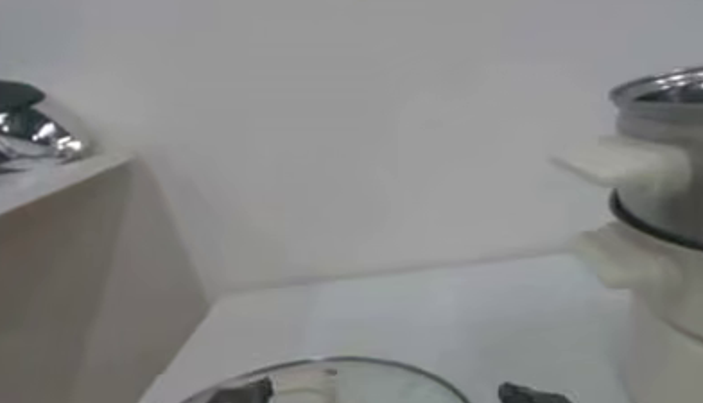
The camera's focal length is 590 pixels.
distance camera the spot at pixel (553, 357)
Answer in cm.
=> 49.0
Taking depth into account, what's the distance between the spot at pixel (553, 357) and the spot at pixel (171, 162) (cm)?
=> 51.7
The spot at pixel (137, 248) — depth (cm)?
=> 79.1
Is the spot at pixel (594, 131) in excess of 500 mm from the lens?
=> Yes.
